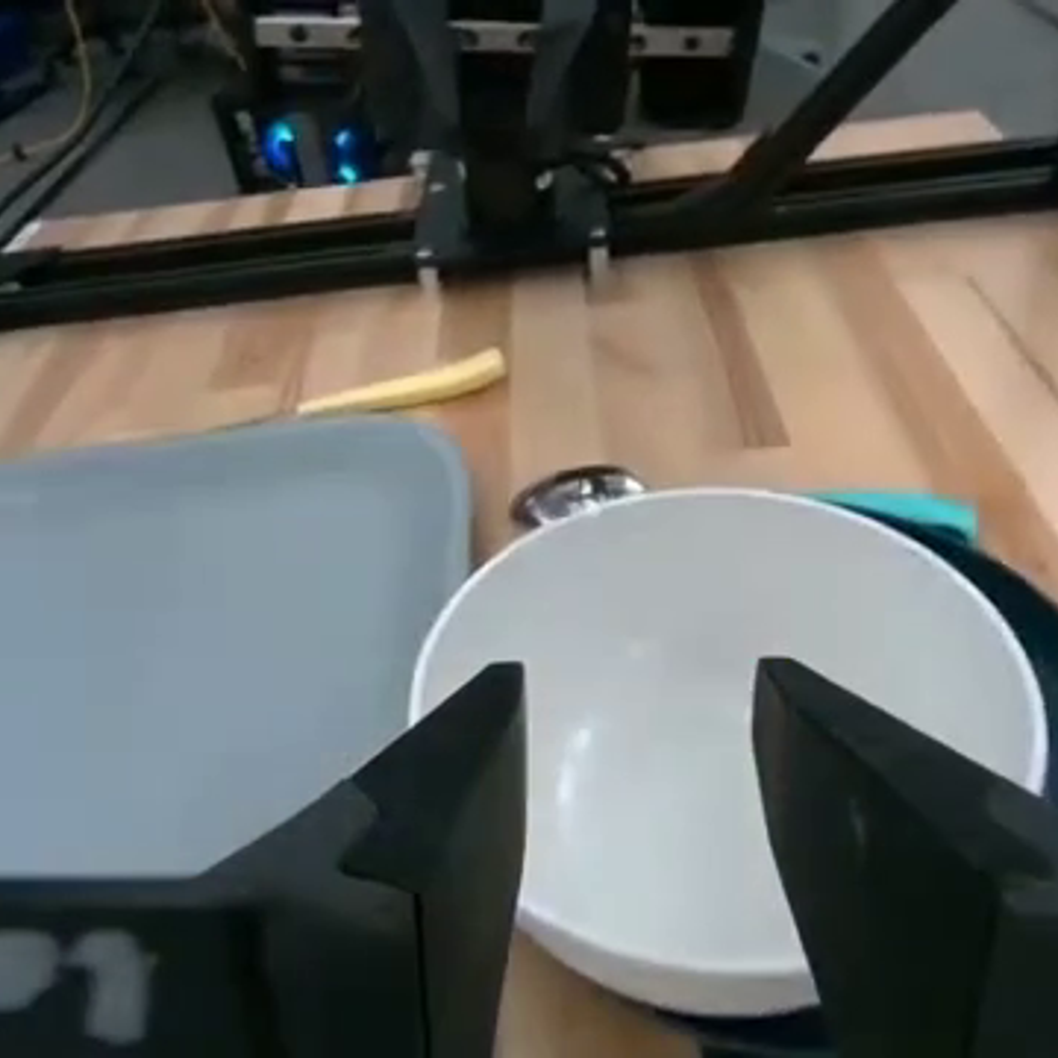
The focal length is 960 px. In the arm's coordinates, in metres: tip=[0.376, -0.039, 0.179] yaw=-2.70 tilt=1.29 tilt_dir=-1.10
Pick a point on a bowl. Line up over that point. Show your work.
Bowl: at (718, 706)
Spot straight below the gripper: below the image
Gap right in the image ≈ 0.024 m
Gap up in the image ≈ 0.132 m
Image right, in the arm's axes = (cos(yaw), sin(yaw)) = (cos(-2.70), sin(-2.70)) = (-0.904, -0.427)
Image up, in the arm's axes = (-sin(yaw), cos(yaw)) = (0.427, -0.904)
Move = gap right * image right + gap up * image up = 0.024 * (-0.904, -0.427) + 0.132 * (0.427, -0.904) = (0.035, -0.130) m
Goal = tip + move = (0.376, -0.039) + (0.035, -0.130) = (0.411, -0.169) m
Length of the move = sqrt(0.035^2 + (-0.130)^2) = 0.135 m
Already lined up (within 0.02 m)? 0.135 >= 0.02, so no
